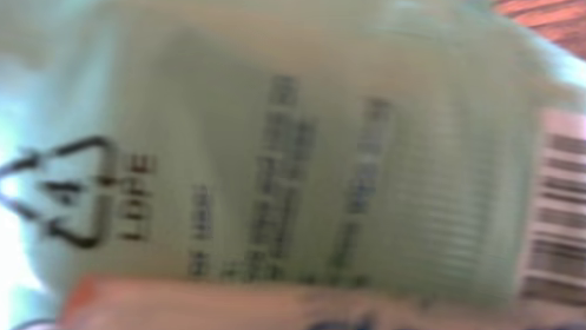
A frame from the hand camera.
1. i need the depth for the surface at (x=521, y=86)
0.119 m.
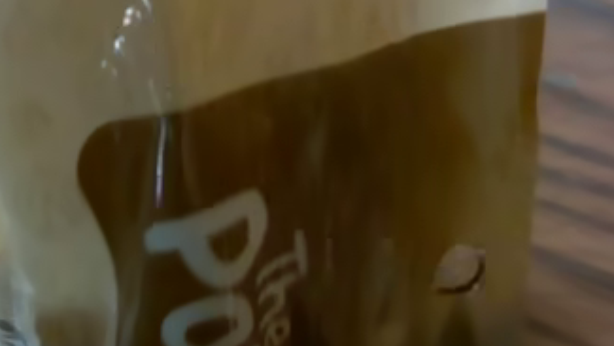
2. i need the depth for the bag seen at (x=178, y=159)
0.073 m.
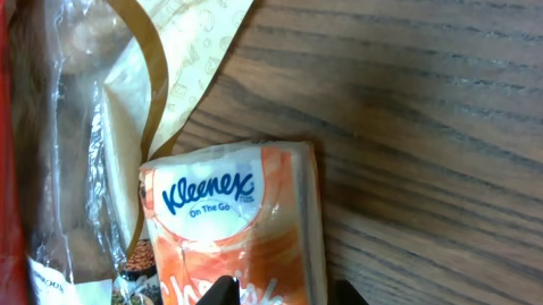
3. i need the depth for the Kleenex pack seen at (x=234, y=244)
0.103 m.
